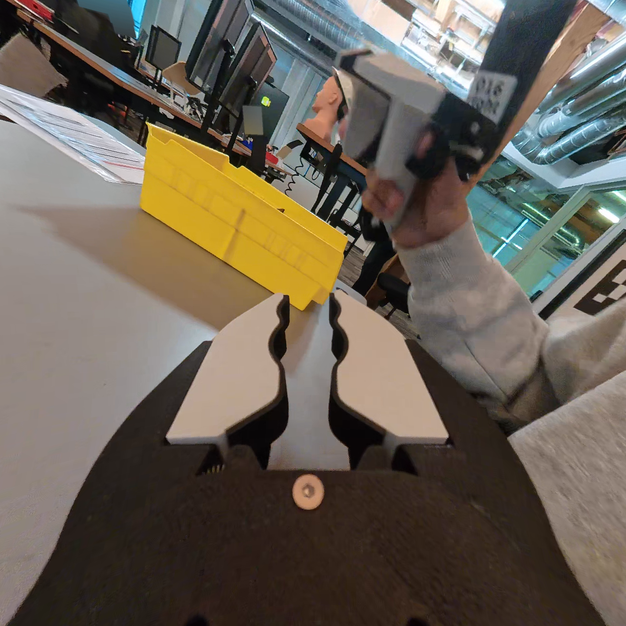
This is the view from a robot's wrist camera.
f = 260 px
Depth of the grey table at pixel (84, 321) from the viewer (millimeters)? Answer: About 178 mm from the camera.
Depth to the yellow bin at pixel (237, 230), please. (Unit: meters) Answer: Around 0.341 m.
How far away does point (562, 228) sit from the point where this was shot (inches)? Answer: Its depth is about 160.1 in.
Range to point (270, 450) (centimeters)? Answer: Roughly 17.8 cm.
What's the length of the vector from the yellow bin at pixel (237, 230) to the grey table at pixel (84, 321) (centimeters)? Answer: It's about 20.6 cm.
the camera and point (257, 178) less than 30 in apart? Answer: yes
